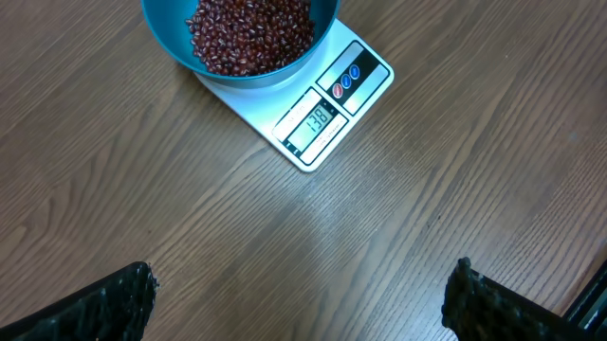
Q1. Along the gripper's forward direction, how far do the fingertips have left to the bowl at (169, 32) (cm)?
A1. approximately 23.1 cm

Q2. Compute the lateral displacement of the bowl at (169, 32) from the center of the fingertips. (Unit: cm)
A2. left: 12.2 cm

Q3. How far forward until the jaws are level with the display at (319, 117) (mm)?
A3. approximately 250 mm

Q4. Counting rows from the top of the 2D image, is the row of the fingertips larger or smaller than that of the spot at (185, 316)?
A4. smaller

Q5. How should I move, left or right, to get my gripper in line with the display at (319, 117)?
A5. right

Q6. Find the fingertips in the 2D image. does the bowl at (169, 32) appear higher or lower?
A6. higher

